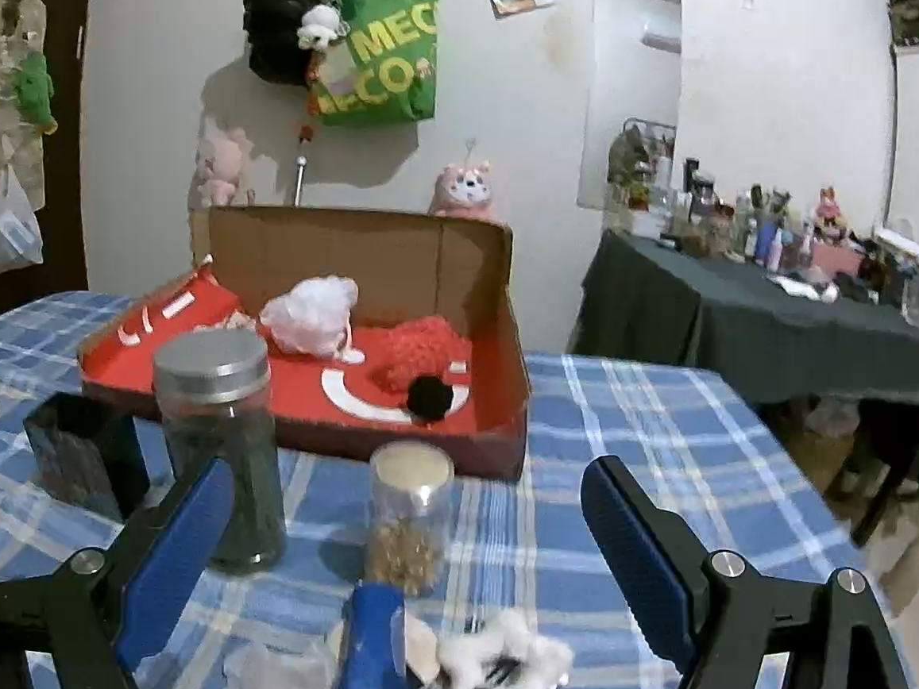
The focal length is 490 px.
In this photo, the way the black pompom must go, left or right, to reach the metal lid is left.
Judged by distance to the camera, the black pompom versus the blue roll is farther.
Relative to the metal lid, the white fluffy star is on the right in the image.
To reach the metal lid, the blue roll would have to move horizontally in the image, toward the left.
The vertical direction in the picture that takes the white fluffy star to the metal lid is up.
